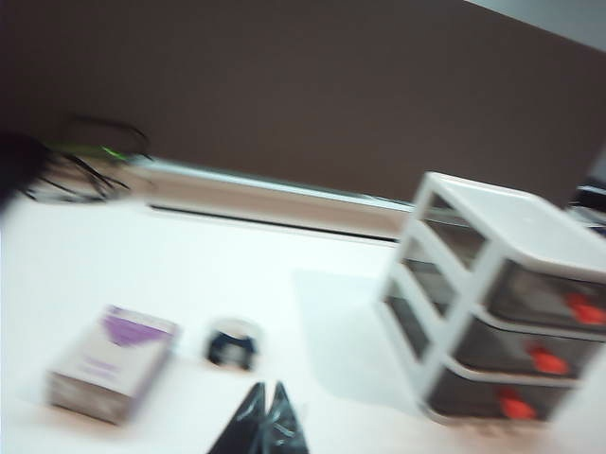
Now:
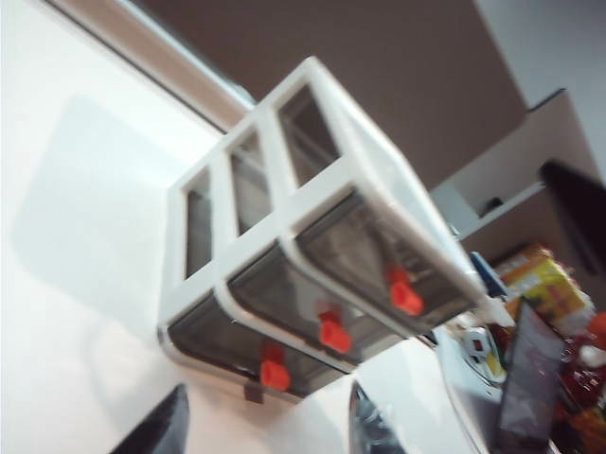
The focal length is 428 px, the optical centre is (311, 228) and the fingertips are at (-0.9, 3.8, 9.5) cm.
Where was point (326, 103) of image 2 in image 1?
[457, 204]
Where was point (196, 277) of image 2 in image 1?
[426, 358]
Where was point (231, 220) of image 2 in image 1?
[431, 309]
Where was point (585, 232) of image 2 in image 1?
out of view
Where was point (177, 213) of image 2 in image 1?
[388, 317]
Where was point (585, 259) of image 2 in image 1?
out of view
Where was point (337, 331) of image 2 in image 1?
[550, 359]
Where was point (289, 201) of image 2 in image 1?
[465, 283]
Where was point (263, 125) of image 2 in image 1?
[420, 234]
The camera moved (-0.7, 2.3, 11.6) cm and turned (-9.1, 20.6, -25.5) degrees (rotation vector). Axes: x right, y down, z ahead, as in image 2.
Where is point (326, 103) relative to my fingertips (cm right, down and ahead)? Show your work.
Same point in image 1: (457, 204)
Lens distortion: small
Without the rotation = (457, 204) rotated by (9.1, -20.6, 25.5) degrees = (314, 169)
Shift in y = 169 - 103 = 66 px
Pixels from centre = 169 - 228 = -59 px
Depth = (focal length * move down - pixels from centre * move ahead) / shift = (428 * 2.3 - (-59) * 11.6) / 66 = (984.4 - (-684.4)) / 66 = 1668.8 / 66 = 25.3 cm
Right of the camera = (x - centre x) * depth / focal length = (326 - 311) * 25.3 / 428 = 0.9 cm
Down from the camera = (y - centre y) * depth / focal length = (103 - 228) * 25.3 / 428 = -7.4 cm
From the fingertips = (right, down, depth) - fingertips = (0.9, -7.4, 25.3) - (-0.9, 3.8, 9.5) = (1.8, -11.2, 15.8) cm
Would the fingertips close on that exact spot? no
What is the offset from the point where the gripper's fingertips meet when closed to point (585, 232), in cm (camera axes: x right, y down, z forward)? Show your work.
Same point in image 1: out of view, so can't triangulate
Estimated depth ~ 25.0 cm
Right of the camera = (x - centre x) * depth / focal length = (585 - 311) * 25.0 / 428 = 16.0 cm
Down from the camera = (y - centre y) * depth / focal length = (232 - 228) * 25.0 / 428 = 0.2 cm
From the fingertips = (right, down, depth) - fingertips = (16.0, 0.2, 25.0) - (-0.9, 3.8, 9.5) = (16.9, -3.6, 15.5) cm
Would the fingertips close on that exact spot? no
